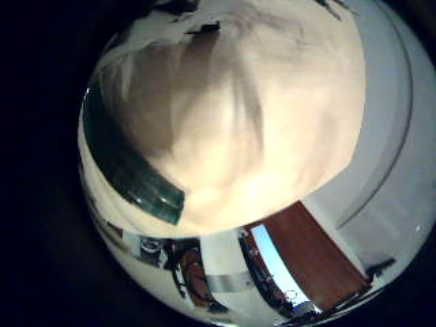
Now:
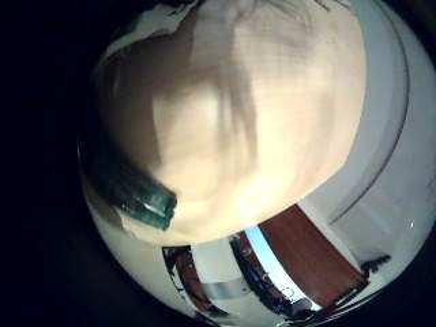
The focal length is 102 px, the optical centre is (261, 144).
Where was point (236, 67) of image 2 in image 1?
[246, 80]
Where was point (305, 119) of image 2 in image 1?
[306, 121]
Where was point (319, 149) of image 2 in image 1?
[321, 148]
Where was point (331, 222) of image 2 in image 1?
[340, 226]
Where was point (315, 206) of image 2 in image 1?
[322, 208]
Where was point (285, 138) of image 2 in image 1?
[288, 138]
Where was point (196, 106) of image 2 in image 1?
[215, 112]
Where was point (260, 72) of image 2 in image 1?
[266, 84]
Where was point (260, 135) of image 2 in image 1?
[267, 135]
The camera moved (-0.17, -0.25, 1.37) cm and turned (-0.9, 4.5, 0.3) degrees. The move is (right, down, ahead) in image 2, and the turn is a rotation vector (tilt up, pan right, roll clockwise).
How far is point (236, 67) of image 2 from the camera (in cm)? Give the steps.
Match in image 1: (246, 80)
Lens distortion: too large to triangulate
Estimated depth: about 4.4 cm
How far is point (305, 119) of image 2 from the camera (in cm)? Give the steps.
Match in image 1: (306, 121)
Lens distortion: small
Corrected for the turn = (306, 121) rotated by (0.9, -4.5, -0.3) degrees = (297, 120)
Disparity in x = 297 - 305 = -8 px, too small to triangulate
Estimated depth: about 8.3 cm
